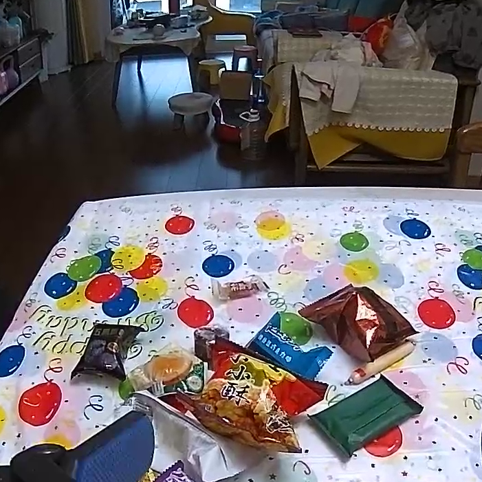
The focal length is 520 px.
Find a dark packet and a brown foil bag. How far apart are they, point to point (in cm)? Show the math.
Dark packet: at (104, 352), depth ≈ 44.4 cm
Brown foil bag: at (359, 319), depth ≈ 48.2 cm
Offset in the image plane ≈ 23.7 cm
Depth offset = 48.2 - 44.4 = 3.8 cm
Total distance = √(offset in the image plane² + depth offset²) = √(23.7² + 3.8²) = 24.0 cm
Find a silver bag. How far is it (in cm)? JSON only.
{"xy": [194, 439], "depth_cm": 37.1}
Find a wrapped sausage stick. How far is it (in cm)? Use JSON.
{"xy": [383, 366], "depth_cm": 48.7}
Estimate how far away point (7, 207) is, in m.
2.074
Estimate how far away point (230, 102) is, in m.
2.932
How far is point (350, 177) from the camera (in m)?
2.326
